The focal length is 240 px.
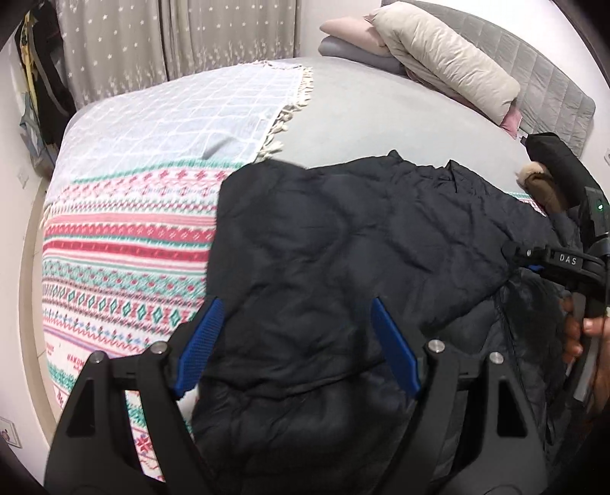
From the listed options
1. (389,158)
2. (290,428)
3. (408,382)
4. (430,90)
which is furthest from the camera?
(430,90)

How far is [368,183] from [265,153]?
16.3cm

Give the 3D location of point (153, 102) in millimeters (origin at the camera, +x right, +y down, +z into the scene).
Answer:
(-416, -402, 490)

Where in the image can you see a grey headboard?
(552, 91)

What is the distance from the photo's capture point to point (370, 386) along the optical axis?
127 mm

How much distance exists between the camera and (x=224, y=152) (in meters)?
0.321

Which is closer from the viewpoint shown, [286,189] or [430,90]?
[286,189]

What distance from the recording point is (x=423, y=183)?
0.954ft

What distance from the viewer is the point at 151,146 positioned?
33.1cm

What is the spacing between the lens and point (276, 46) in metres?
1.466

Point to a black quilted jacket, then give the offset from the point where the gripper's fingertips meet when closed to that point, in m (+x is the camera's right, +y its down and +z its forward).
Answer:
(343, 266), offset (0.032, -0.017, 0.039)

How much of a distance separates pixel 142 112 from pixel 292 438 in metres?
0.700

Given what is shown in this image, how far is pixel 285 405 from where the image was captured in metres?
0.116

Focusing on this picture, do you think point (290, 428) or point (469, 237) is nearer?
point (290, 428)

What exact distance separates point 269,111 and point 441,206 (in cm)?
37.3

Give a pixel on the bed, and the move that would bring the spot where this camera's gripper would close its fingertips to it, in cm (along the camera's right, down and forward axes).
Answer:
[381, 126], offset (17.6, -28.4, 30.8)

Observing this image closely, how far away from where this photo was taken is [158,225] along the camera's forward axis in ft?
0.742

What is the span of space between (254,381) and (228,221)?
124mm

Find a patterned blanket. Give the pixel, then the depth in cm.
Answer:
[126,259], 19.5 cm

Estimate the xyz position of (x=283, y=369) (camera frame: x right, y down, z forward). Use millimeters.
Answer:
(-9, 73, 122)

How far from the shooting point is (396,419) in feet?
0.368
